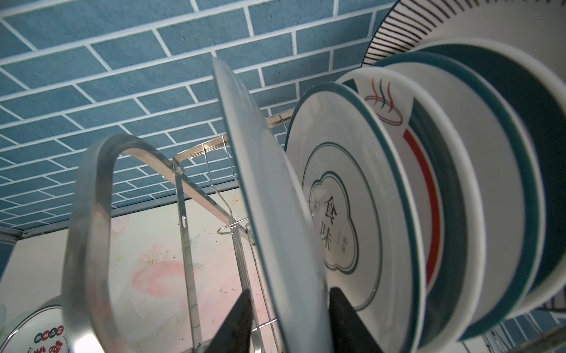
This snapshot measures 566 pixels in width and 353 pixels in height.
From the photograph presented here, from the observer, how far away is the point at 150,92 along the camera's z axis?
32.9 centimetres

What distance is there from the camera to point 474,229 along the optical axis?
7.8 centimetres

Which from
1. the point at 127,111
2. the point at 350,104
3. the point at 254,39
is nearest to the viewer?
the point at 350,104

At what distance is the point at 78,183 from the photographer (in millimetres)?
111

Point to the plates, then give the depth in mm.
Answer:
(351, 213), 132 mm

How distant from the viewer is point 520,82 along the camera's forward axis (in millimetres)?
93

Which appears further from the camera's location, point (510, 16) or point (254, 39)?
point (254, 39)

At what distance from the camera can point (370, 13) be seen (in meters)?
0.286

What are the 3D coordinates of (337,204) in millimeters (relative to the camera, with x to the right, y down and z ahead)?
(39, 15, 148)

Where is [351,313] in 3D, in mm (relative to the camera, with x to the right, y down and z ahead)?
(25, 47, 76)

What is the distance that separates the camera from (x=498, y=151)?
85 millimetres

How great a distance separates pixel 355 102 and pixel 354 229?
7.4 centimetres

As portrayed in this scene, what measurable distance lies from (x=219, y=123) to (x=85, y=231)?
0.344 m

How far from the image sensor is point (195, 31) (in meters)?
0.271

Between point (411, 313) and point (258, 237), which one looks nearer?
point (258, 237)

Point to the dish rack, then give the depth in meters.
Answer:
(87, 245), 0.095 meters

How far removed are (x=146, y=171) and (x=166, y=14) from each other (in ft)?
1.131

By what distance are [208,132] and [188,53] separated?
0.156m

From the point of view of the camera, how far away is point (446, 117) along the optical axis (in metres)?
0.084
